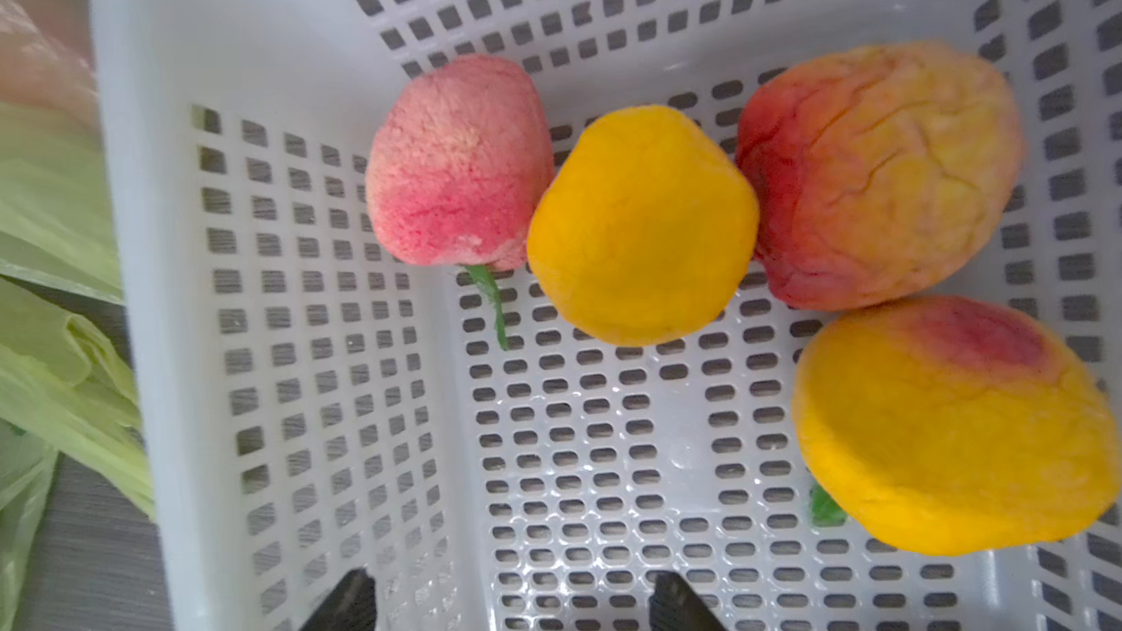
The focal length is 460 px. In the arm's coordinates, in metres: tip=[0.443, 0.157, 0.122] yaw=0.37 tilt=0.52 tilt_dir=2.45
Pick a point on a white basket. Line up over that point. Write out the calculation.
White basket: pixel (354, 436)
Spot straight below the gripper: (593, 458)
Offset right in the picture ≈ -0.074 m
Offset up in the picture ≈ 0.016 m
Picture right, in the arm's axes = (cos(yaw), sin(yaw)) = (cos(0.37), sin(0.37)) = (0.932, 0.362)
Picture up, in the arm's axes = (-sin(yaw), cos(yaw)) = (-0.362, 0.932)
Move = offset right × picture right + offset up × picture up = -0.074 × (0.932, 0.362) + 0.016 × (-0.362, 0.932) = (-0.075, -0.012) m
Goal = tip + move = (0.443, 0.157) + (-0.075, -0.012) = (0.368, 0.145) m
Distance to move = √((-0.075)² + (-0.012)²) = 0.076 m
Lined up before the move (within 0.02 m)? 0.076 ≥ 0.02, so no
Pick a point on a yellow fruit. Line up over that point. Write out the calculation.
Yellow fruit: pixel (643, 224)
Spot straight below the gripper: (593, 458)
Offset right in the picture ≈ 0.022 m
Offset up in the picture ≈ 0.075 m
Picture right, in the arm's axes = (cos(yaw), sin(yaw)) = (cos(0.37), sin(0.37)) = (0.932, 0.362)
Picture up, in the arm's axes = (-sin(yaw), cos(yaw)) = (-0.362, 0.932)
Move = offset right × picture right + offset up × picture up = 0.022 × (0.932, 0.362) + 0.075 × (-0.362, 0.932) = (-0.007, 0.078) m
Goal = tip + move = (0.443, 0.157) + (-0.007, 0.078) = (0.436, 0.235) m
Distance to move = √((-0.007)² + 0.078²) = 0.078 m
Lined up before the move (within 0.02 m)? 0.078 ≥ 0.02, so no
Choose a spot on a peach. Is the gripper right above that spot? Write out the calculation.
Peach: pixel (877, 135)
Spot straight below the gripper: (593, 458)
Offset right in the picture ≈ 0.072 m
Offset up in the picture ≈ 0.092 m
Picture right, in the arm's axes = (cos(yaw), sin(yaw)) = (cos(0.37), sin(0.37)) = (0.932, 0.362)
Picture up, in the arm's axes = (-sin(yaw), cos(yaw)) = (-0.362, 0.932)
Move = offset right × picture right + offset up × picture up = 0.072 × (0.932, 0.362) + 0.092 × (-0.362, 0.932) = (0.034, 0.112) m
Goal = tip + move = (0.443, 0.157) + (0.034, 0.112) = (0.477, 0.269) m
Distance to move = √(0.034² + 0.112²) = 0.117 m
Lined up (within 0.02 m)? 0.117 ≥ 0.02, so no
